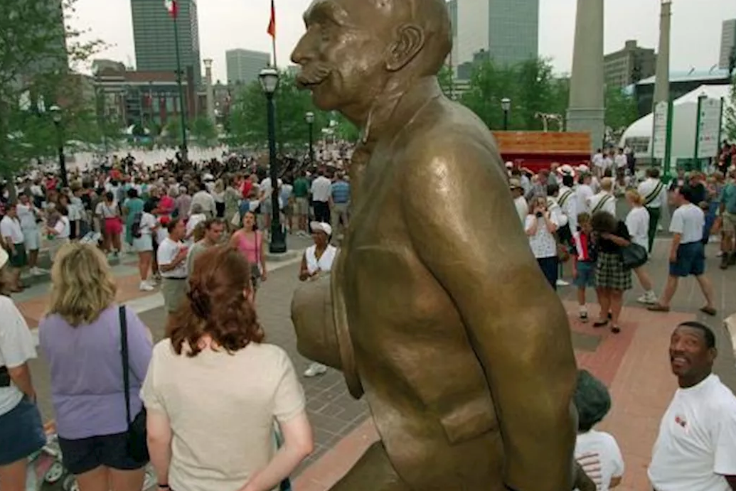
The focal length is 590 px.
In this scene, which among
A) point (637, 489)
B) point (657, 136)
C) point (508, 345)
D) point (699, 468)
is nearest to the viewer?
point (508, 345)

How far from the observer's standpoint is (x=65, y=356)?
3.17m

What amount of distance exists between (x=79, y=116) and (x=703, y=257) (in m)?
15.3

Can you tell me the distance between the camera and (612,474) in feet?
9.22

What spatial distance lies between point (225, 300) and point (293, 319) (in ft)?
2.21

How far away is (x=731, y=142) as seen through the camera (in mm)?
30141

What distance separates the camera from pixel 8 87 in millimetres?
14005

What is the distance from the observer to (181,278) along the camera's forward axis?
762 cm

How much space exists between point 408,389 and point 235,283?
1080 mm

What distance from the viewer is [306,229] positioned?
676 inches

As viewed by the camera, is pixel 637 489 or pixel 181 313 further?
pixel 637 489

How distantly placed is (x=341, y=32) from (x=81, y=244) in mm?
2611

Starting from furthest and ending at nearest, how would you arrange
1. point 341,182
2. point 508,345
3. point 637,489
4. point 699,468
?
point 341,182 → point 637,489 → point 699,468 → point 508,345

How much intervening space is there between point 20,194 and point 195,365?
16097 mm

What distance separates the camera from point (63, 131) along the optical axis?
15606 millimetres

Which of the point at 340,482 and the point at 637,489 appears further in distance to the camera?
the point at 637,489

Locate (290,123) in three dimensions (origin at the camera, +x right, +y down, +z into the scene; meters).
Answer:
(-5.17, -8.09, 39.30)

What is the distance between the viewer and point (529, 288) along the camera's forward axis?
44.9 inches

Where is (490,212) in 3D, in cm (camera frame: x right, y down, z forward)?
(24, -6, 117)

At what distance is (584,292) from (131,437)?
756 centimetres

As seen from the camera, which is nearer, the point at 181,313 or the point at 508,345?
the point at 508,345

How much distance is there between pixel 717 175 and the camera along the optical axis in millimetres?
14586

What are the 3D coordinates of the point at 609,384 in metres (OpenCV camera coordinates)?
(2.54, 1.46, 6.31)
